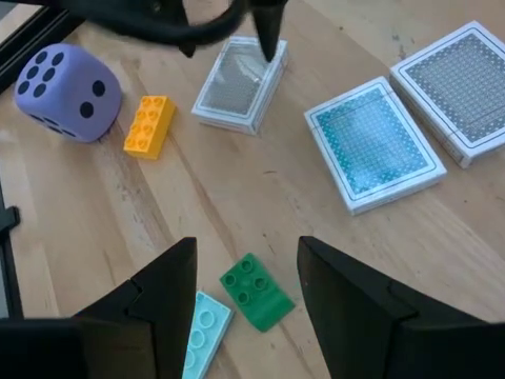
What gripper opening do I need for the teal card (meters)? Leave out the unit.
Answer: 0.07
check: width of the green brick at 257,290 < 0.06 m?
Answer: Yep.
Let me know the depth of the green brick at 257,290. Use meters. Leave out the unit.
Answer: 0.24
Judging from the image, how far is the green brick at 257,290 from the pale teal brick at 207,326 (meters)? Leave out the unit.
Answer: 0.05
